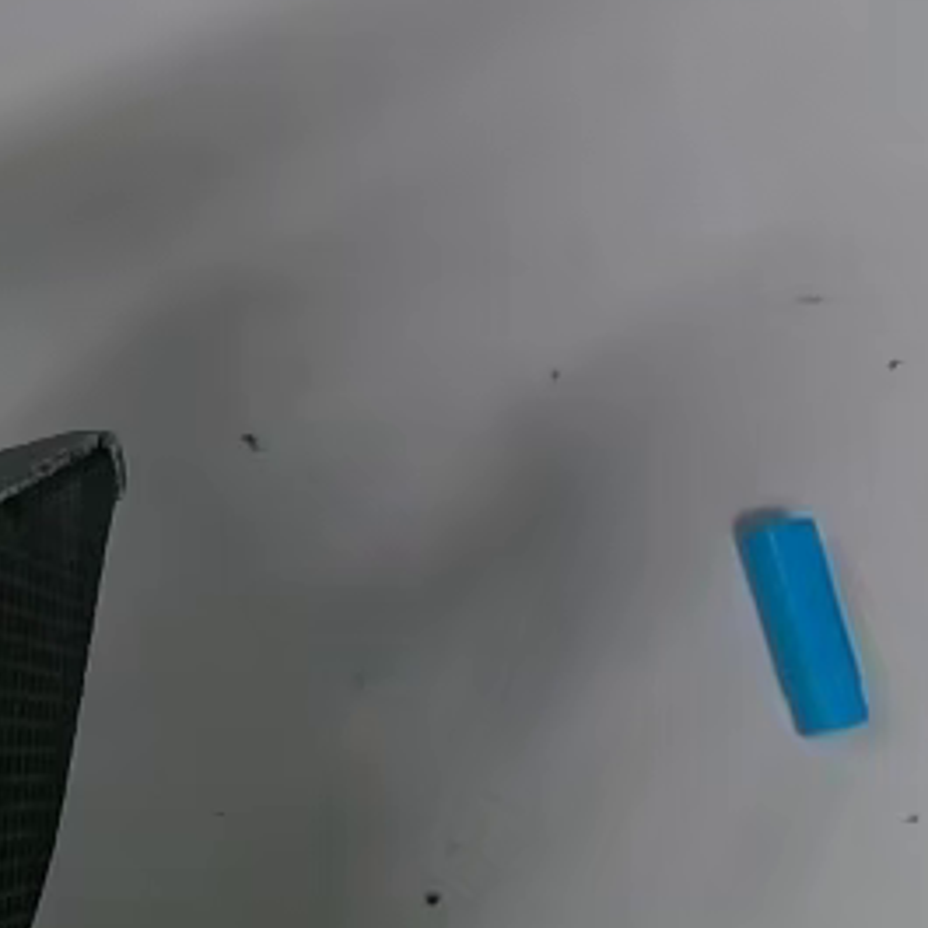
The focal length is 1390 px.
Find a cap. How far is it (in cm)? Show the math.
Location: (803, 621)
Endpoints: (760, 633), (844, 608)
Size in the image = sqrt((844 - 760)^2 + (633 - 608)^2) = 88 px
Real size ≈ 1.3 cm
Depth = focal length * real size / size in the image = 1390 * 1.3 / 88 = 20.5 cm
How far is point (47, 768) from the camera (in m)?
0.086
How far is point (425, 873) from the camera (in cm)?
17.7
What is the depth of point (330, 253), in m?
0.221
